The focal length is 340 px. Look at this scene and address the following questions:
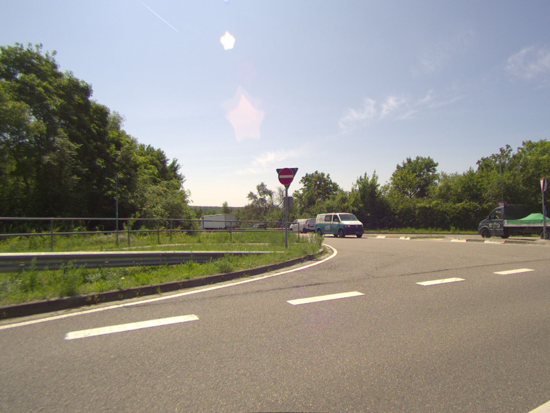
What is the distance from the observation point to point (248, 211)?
248 ft

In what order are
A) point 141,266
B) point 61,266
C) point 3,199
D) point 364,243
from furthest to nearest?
point 3,199, point 364,243, point 141,266, point 61,266

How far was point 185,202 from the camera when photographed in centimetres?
3738

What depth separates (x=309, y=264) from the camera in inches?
351

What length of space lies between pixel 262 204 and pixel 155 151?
32.0 metres

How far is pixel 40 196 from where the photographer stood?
20.8 metres

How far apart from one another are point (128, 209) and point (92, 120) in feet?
23.8

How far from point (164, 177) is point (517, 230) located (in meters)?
36.8

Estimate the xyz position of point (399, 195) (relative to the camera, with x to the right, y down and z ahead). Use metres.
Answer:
(15.88, -1.35, 42.35)

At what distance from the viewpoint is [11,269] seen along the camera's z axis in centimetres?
568

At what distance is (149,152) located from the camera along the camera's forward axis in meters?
38.1

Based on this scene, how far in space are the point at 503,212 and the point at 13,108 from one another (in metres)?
31.5

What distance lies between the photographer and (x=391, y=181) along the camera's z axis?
156ft

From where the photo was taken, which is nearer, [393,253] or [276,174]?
[393,253]

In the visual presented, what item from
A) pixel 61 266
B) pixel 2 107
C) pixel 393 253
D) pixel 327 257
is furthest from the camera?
pixel 2 107

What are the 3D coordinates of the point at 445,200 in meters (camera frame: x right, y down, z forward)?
(20.18, -0.62, 39.23)

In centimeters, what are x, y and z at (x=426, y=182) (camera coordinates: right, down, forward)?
(2123, -326, 4673)

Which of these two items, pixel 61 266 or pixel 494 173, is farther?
pixel 494 173

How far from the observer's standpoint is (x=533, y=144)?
42.3 m

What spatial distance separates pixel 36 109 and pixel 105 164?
16.3ft

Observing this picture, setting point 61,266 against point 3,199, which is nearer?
point 61,266

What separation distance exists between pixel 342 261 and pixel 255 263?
2.69 meters

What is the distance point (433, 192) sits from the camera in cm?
4205
